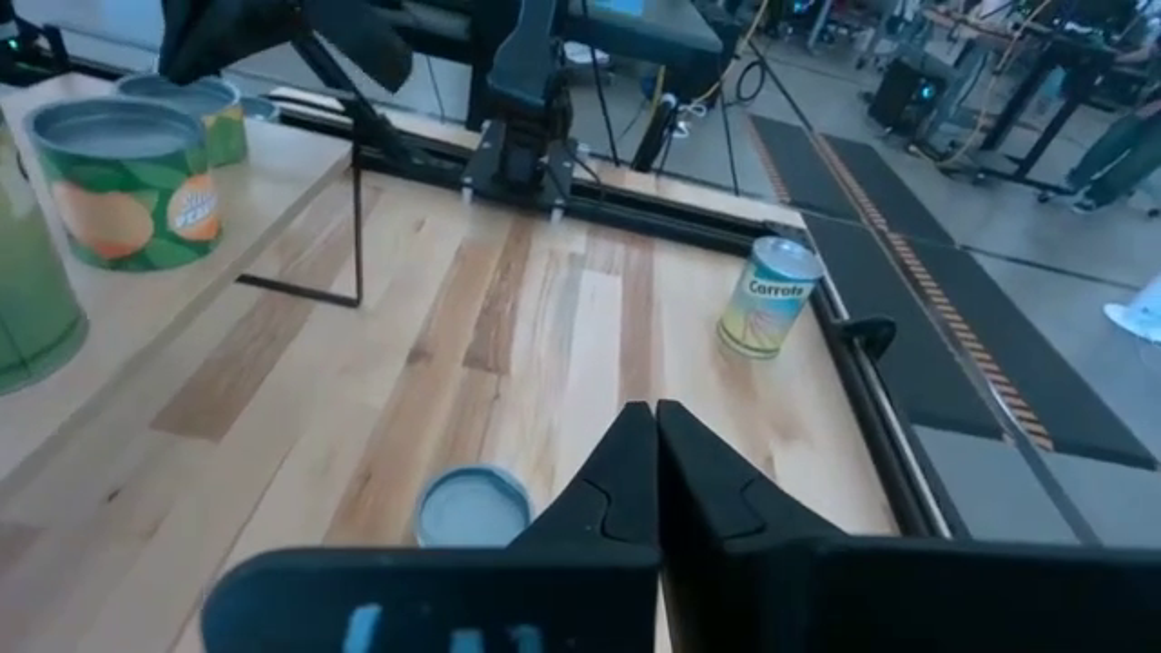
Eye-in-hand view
Q1. Toward which side of the frame must the silver-topped can at (784, 265) be moved to get to the green-labelled can at (118, 144)? Say left or right.
A1. Left.

Q2. Image-space vertical direction needed to move the green-labelled can at (118, 144) onto the silver-topped can at (784, 265): up or down?
A2. Down.

Q3. Is the silver-topped can at (784, 265) more than 0.04 m wide? True or false?
A3. True.

Q4. From the camera's point of view, does the green-labelled can at (118, 144) need to move closer or farther to get to the silver-topped can at (784, 265)?
A4. Farther.

